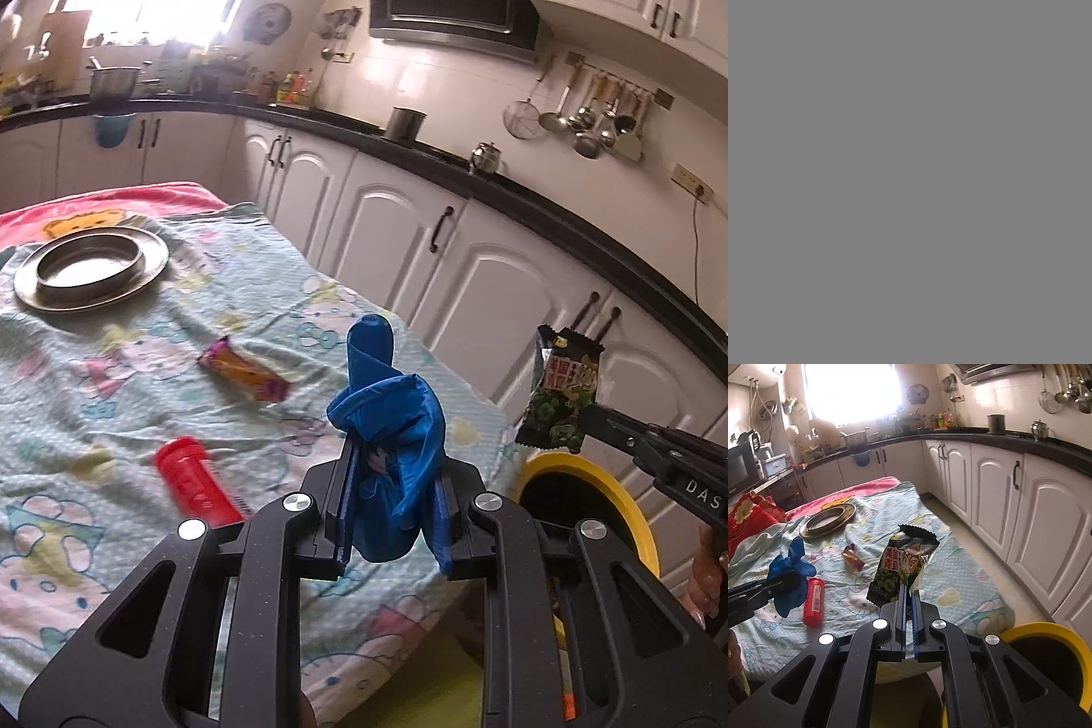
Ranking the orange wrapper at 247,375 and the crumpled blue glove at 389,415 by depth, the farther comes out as the orange wrapper.
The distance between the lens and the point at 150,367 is 241 mm.
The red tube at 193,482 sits 166 mm from the camera.
